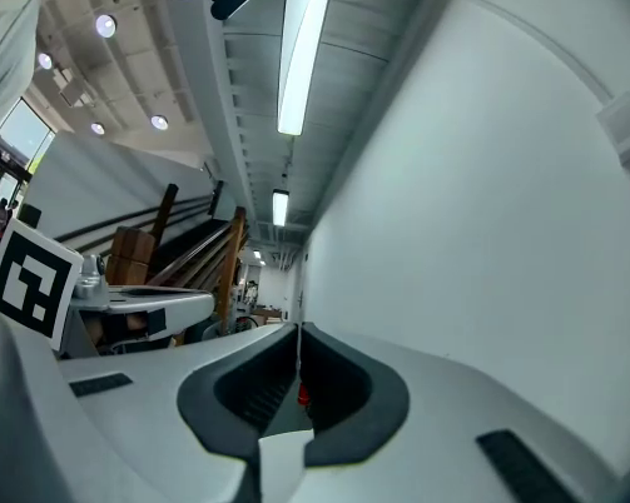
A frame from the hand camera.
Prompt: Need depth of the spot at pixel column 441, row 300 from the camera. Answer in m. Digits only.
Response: 0.512

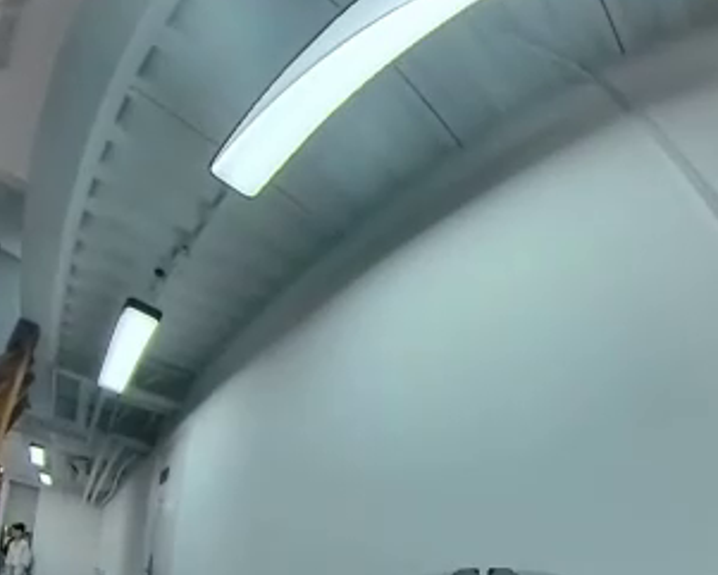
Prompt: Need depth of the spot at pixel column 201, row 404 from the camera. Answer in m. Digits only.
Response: 2.469

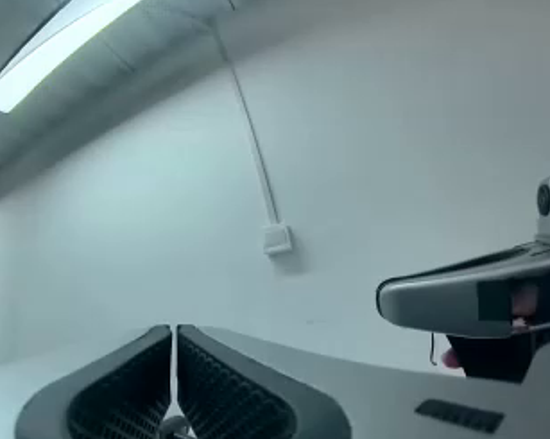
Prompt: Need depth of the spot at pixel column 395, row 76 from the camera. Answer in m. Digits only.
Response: 0.947

